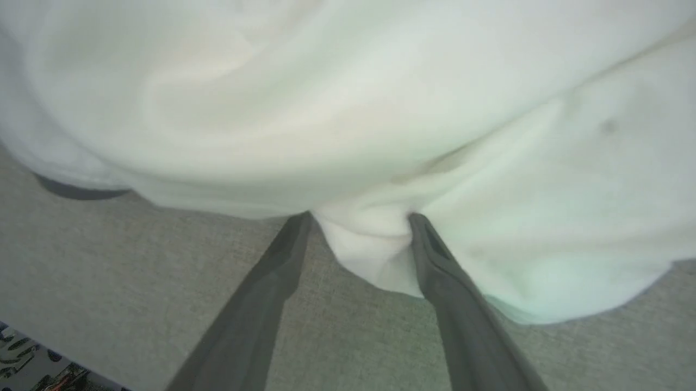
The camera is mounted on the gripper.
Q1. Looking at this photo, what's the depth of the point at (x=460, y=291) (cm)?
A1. 7.4 centimetres.

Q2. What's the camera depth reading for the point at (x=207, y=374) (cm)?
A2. 5.3 centimetres.

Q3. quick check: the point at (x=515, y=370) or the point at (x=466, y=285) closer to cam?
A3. The point at (x=515, y=370).

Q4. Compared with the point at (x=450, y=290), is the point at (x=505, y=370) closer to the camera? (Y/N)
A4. Y.

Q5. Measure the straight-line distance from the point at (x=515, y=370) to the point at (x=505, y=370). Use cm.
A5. 0.2 centimetres.

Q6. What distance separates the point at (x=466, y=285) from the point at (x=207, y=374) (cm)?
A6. 6.6 centimetres.

